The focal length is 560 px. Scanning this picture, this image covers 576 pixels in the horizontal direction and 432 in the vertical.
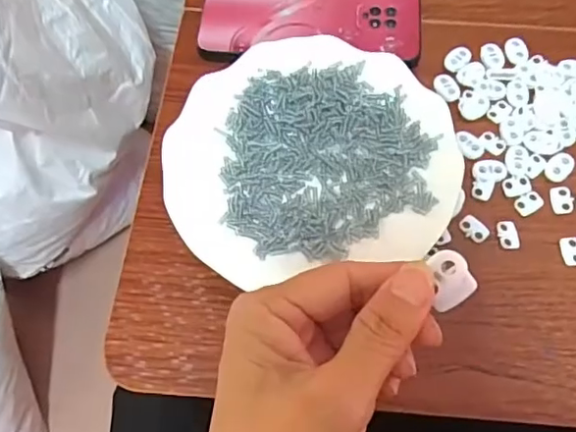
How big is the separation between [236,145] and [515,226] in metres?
0.190

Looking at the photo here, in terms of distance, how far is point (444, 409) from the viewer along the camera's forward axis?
305mm

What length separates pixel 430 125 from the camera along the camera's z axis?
364 millimetres

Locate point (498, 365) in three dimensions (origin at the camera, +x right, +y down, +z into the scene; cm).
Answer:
(12.3, 8.7, 31.7)

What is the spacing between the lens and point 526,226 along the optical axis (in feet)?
1.151

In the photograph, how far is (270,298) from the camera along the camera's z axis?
0.210 m

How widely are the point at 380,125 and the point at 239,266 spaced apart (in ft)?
0.447

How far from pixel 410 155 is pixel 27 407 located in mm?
651

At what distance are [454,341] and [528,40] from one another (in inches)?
9.39

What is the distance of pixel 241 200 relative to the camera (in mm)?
360

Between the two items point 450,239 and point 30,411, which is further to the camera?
point 30,411

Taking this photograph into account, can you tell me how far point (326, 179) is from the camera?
36.8 cm

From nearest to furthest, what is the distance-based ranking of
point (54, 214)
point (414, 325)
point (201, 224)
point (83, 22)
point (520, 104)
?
point (414, 325)
point (201, 224)
point (520, 104)
point (83, 22)
point (54, 214)

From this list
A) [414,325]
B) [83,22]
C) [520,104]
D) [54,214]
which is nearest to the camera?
[414,325]

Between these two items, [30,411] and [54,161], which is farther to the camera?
[30,411]

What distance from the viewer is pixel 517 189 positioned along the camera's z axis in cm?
36.0

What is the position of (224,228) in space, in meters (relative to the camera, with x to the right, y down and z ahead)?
(-0.039, 0.008, 0.347)

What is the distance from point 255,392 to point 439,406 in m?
0.154

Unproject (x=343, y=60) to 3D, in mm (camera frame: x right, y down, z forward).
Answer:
(40, -110, 391)

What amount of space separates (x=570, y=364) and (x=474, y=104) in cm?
18.4

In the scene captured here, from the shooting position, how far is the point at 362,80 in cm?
38.5

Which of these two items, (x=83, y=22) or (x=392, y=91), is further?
(x=83, y=22)

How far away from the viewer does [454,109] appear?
1.267 feet
